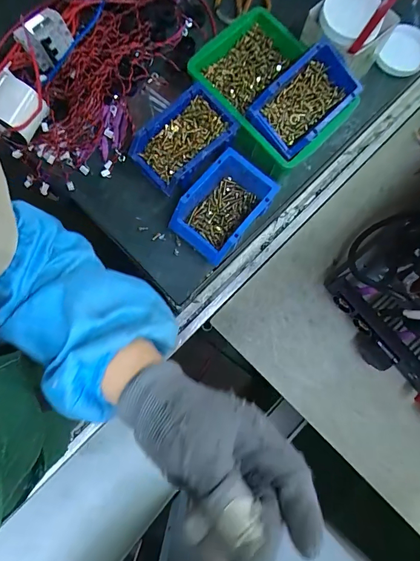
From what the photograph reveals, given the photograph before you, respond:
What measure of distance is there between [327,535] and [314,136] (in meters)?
0.631

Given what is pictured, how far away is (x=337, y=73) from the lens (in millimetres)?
582

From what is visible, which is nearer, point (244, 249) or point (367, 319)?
point (367, 319)

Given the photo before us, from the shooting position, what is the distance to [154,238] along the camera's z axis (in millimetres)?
602

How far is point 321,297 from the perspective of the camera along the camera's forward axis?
613mm

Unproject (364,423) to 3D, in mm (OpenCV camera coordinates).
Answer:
(256, 238, 578)

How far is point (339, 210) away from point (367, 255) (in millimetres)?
104

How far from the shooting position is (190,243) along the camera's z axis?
57.8 cm

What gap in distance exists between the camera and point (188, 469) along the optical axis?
205 mm

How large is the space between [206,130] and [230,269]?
0.791 ft

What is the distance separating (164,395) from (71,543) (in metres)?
0.481

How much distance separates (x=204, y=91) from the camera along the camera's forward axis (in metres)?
0.577

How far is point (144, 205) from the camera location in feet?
1.987

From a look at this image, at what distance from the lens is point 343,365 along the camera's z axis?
1.939 feet

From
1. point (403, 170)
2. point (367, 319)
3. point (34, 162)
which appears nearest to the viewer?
point (367, 319)

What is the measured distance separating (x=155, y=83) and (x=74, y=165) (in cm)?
21.7

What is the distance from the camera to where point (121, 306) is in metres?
0.281

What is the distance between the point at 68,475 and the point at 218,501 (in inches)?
18.47

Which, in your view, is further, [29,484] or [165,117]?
[165,117]

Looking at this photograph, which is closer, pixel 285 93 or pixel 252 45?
pixel 285 93

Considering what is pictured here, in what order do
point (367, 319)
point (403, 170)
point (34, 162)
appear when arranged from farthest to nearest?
point (403, 170) → point (34, 162) → point (367, 319)

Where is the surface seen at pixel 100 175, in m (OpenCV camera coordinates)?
(-0.194, -0.184, 0.612)

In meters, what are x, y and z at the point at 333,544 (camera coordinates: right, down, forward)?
(0.193, 0.414, 0.545)
